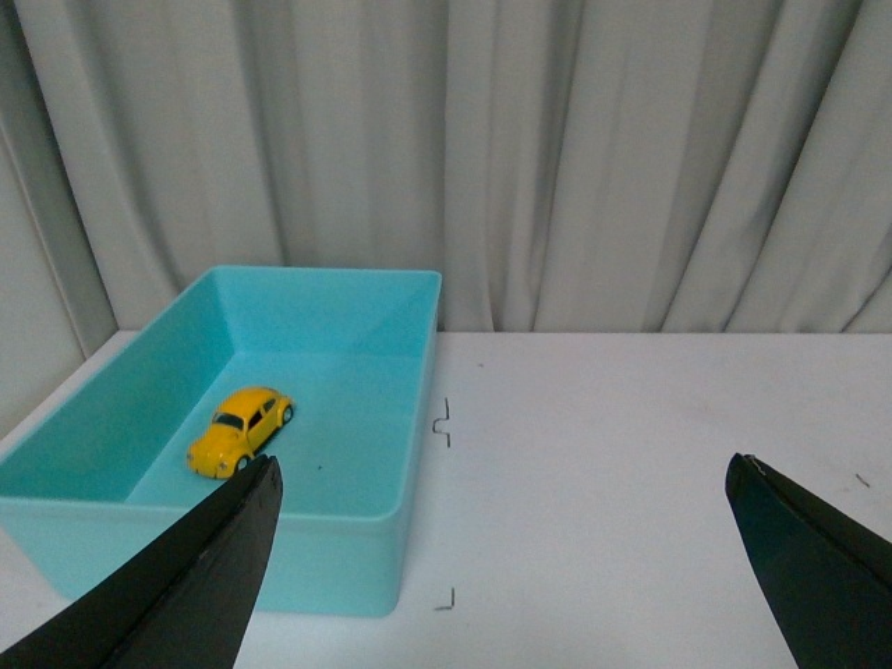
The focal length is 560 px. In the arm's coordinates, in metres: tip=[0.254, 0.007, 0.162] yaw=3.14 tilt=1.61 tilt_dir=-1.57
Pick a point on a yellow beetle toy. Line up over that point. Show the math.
Yellow beetle toy: at (241, 431)
Going straight down, the gripper lands: below the image
Error right in the image ≈ -0.162 m
Error up in the image ≈ 0.271 m
Image right, in the arm's axes = (cos(yaw), sin(yaw)) = (cos(3.14), sin(3.14)) = (-1.000, 0.002)
Image up, in the arm's axes = (-sin(yaw), cos(yaw)) = (-0.002, -1.000)
Move = error right × image right + error up × image up = -0.162 × (-1.000, 0.002) + 0.271 × (-0.002, -1.000) = (0.161, -0.271) m
Goal = tip + move = (0.254, 0.007) + (0.161, -0.271) = (0.415, -0.264) m
Distance to move = √(0.161² + (-0.271)²) = 0.315 m
Lined up before the move (within 0.02 m)? 0.315 ≥ 0.02, so no
